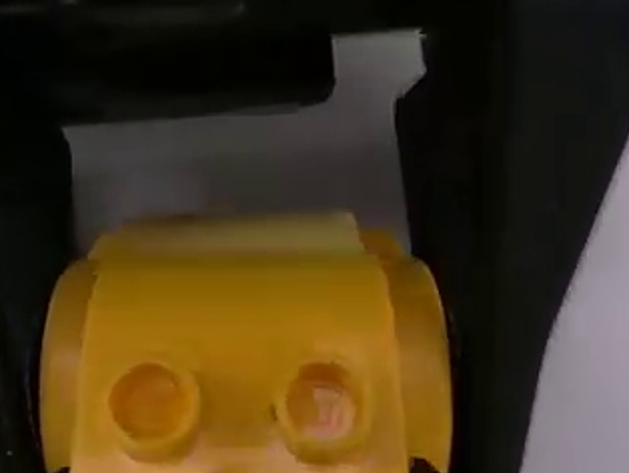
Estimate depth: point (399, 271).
96 millimetres
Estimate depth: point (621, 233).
150 millimetres
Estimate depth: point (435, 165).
109 millimetres
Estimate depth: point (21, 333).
97 millimetres
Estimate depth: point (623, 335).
141 millimetres
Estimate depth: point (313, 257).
90 millimetres
